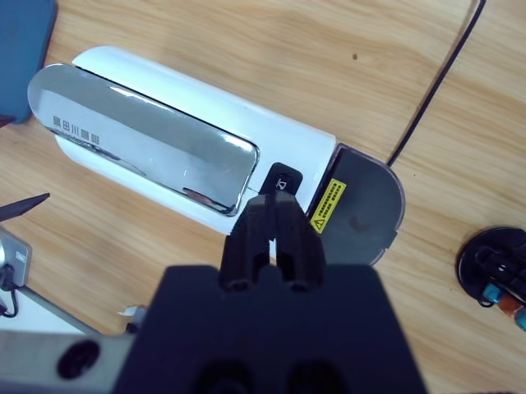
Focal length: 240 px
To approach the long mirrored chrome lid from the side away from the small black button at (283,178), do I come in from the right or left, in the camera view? Left
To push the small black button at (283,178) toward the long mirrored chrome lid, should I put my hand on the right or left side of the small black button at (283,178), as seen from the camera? Right
